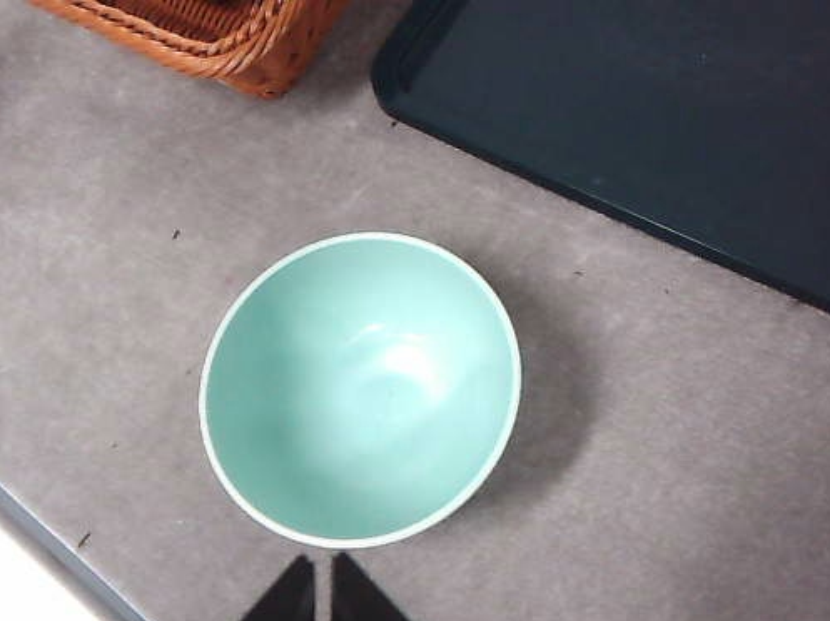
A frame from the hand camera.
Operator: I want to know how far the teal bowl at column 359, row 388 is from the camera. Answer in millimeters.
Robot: 329mm
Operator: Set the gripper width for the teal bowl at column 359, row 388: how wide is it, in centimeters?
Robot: 12.4cm
